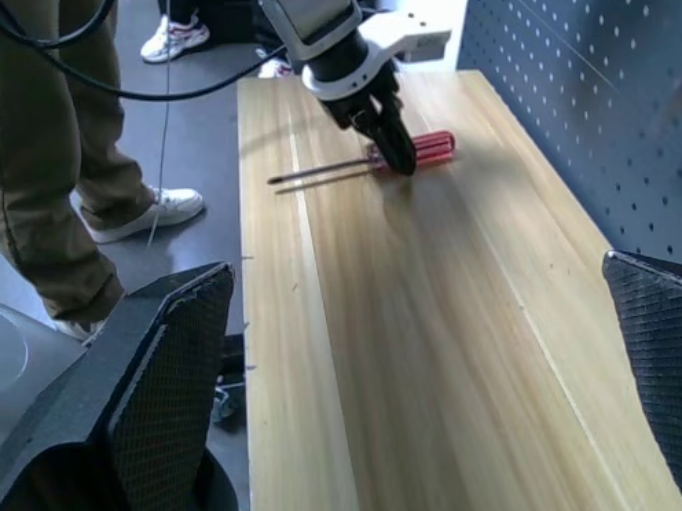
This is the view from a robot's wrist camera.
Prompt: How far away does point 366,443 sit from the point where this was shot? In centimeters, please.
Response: 31.2 cm.

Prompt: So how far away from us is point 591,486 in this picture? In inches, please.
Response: 11.5 in.

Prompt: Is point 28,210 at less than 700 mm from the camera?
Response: No.

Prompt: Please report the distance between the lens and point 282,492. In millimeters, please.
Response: 293 mm.

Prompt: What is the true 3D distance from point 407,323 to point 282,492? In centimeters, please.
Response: 13.7 cm.

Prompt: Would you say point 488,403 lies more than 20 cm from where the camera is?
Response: Yes.

